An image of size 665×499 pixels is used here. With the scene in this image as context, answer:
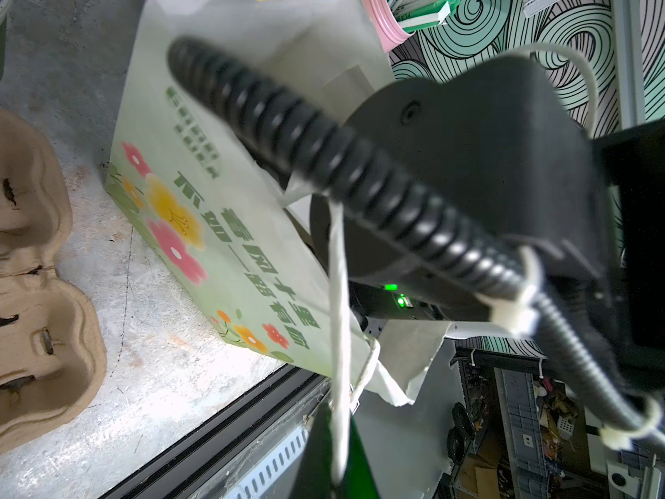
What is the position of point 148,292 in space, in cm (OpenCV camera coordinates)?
(-19.9, 4.4, 29.8)

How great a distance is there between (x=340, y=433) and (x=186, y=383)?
1.024ft

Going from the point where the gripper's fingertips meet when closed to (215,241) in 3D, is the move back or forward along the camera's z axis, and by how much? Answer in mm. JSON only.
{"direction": "forward", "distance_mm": 78}

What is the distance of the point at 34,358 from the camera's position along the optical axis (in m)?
0.218

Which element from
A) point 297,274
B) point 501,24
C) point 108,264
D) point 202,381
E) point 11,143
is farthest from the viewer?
point 501,24

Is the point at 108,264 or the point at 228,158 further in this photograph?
the point at 108,264

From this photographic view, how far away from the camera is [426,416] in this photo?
2.260 feet

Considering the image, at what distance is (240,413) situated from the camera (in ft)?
1.177

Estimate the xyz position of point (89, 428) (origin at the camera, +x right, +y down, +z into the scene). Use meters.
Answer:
(-0.227, 0.156, 0.253)

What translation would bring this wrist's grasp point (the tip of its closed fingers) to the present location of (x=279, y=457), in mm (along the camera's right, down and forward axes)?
(-73, 222, 295)

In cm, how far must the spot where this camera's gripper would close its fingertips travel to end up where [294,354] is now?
11.3

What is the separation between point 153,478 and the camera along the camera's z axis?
11.20 inches

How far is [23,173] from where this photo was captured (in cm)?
20.3

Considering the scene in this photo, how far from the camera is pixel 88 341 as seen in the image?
0.704 feet

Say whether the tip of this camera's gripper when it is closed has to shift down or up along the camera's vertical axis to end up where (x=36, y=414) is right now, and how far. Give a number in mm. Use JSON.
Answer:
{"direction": "down", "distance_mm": 56}

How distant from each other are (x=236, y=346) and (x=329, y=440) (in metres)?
0.322

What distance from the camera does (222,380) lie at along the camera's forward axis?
34.5 centimetres

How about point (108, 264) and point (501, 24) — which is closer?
point (108, 264)

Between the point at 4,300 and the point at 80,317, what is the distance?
0.043m

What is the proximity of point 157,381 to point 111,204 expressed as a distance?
0.590 feet

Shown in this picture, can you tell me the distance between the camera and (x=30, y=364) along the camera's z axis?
217mm

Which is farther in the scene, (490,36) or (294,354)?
(490,36)

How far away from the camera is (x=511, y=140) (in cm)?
6.2

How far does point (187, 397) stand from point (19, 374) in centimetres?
14.7

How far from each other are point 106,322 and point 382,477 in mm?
550

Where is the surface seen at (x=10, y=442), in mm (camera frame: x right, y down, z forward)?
(-218, 122, 182)

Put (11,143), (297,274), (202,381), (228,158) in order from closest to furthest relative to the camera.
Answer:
(228,158) < (297,274) < (11,143) < (202,381)
